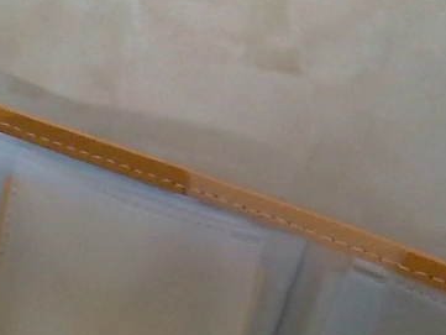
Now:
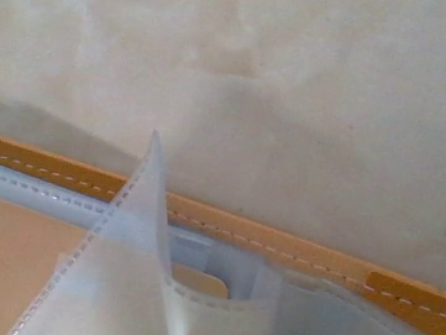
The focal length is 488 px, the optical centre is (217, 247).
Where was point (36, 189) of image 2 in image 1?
[81, 173]
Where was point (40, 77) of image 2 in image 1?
[85, 65]
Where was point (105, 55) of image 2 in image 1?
[154, 47]
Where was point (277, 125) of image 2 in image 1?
[320, 120]
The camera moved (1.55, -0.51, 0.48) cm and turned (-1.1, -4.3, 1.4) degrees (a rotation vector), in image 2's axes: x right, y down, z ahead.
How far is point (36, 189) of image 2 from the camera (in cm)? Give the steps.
Same point in image 1: (81, 173)
Lens distortion: small
Without the rotation = (81, 173) rotated by (1.1, 4.3, -1.4) degrees = (118, 168)
Parallax in x = 118 - 36 = 82 px
Pixels from centre = 118 - 217 = -99 px
Depth = (focal length · move right - pixels from centre · move ahead) / parallax = (488 · 1.55 - (-99) · 0.48) / 82 = (756.4 - (-47.52)) / 82 = 803.92 / 82 = 9.8 cm
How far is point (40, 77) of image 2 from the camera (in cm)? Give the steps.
Same point in image 1: (85, 65)
Lens distortion: small
Without the rotation = (85, 65) rotated by (1.1, 4.3, -1.4) degrees = (118, 60)
Parallax in x = 118 - 40 = 78 px
Pixels from centre = 118 - 217 = -99 px
Depth = (focal length · move right - pixels from centre · move ahead) / parallax = (488 · 1.55 - (-99) · 0.48) / 78 = (756.4 - (-47.52)) / 78 = 803.92 / 78 = 10.3 cm
